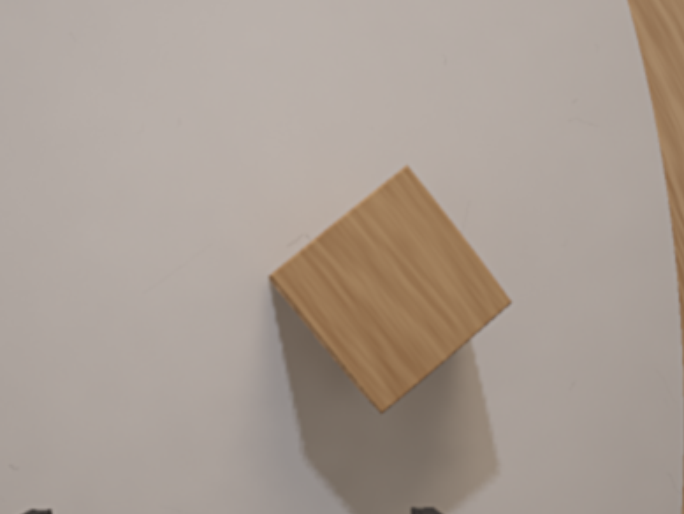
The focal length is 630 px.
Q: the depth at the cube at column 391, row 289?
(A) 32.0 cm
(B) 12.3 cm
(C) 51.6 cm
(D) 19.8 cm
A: (B)
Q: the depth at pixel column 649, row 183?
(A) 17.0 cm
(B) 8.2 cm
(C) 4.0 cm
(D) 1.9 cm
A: (A)
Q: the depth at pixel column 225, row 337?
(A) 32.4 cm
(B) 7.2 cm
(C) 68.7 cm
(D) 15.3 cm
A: (D)
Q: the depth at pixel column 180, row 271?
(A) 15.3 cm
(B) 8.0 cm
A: (A)
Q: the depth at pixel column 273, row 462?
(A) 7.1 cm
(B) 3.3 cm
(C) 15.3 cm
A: (C)
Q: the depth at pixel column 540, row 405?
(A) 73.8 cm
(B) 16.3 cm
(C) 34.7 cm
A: (B)
